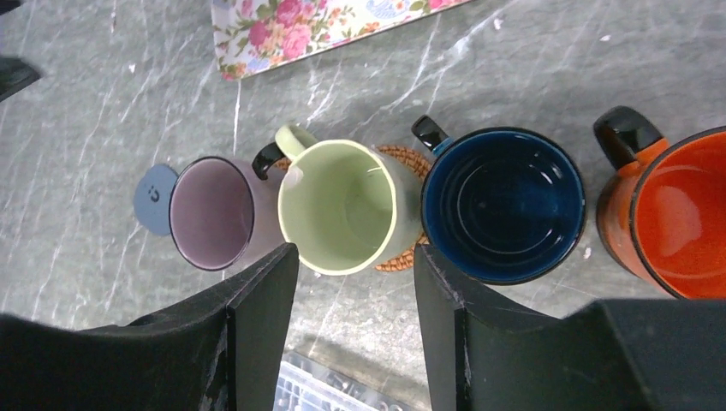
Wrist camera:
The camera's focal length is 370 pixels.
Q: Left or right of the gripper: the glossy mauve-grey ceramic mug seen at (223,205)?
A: left
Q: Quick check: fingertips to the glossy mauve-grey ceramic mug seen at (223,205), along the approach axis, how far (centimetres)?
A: 13.6 cm
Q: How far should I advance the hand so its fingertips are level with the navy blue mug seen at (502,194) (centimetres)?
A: 10.6 cm
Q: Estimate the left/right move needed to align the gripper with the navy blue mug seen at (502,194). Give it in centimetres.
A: right: 10.7 cm
